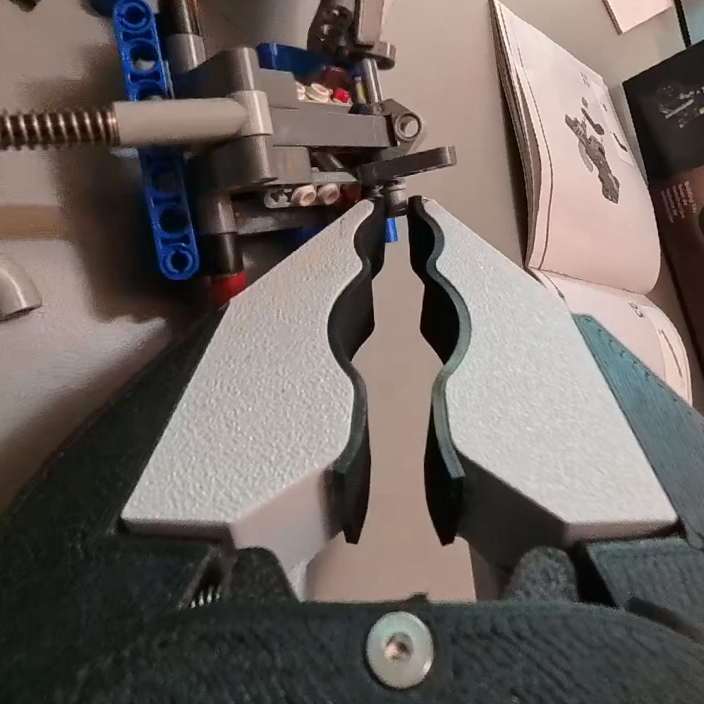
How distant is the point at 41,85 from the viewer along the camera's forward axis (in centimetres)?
12.2

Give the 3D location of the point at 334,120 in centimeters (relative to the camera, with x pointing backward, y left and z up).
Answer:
(-12.5, 0.4, 5.5)

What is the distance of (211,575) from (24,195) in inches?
3.66

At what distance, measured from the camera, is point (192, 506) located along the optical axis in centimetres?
7.1

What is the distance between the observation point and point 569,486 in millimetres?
69

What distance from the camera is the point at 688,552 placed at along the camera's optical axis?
0.063 metres

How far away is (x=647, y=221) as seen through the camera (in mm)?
271

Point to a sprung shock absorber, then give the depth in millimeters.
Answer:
(44, 123), 94 millimeters

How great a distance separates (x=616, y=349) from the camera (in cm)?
8.5

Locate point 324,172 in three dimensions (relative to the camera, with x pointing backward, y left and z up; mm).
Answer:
(-131, 6, 44)

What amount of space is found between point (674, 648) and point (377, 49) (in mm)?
131

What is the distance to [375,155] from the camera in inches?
5.37

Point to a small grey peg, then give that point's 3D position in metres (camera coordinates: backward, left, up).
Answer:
[394, 192], at (-0.133, -0.011, 0.040)

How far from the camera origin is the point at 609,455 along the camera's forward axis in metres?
0.072
